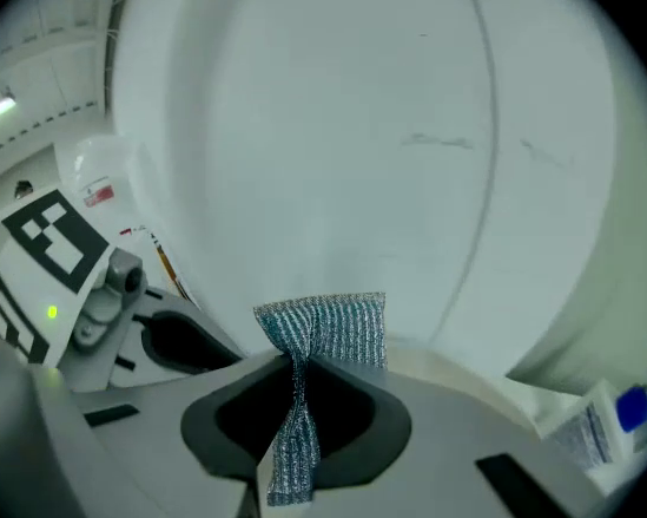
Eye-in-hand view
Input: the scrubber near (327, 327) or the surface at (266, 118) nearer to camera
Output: The scrubber near (327, 327) is in front.
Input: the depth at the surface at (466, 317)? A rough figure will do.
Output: Its depth is about 132 mm.
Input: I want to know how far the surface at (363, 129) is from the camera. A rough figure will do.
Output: It's 121 mm away.
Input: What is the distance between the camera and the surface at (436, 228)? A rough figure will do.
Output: Estimated at 125 mm.
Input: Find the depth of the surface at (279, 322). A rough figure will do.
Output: It's roughly 112 mm from the lens.
